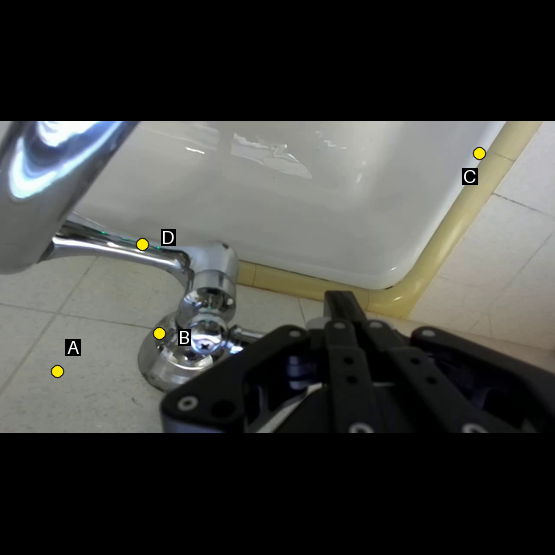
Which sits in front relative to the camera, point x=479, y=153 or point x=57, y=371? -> Looks like point x=57, y=371.
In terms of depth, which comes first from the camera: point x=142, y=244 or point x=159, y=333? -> The nearer one is point x=142, y=244.
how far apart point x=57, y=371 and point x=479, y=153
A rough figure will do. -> Just about 43 centimetres.
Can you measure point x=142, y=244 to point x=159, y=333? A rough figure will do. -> 8 centimetres
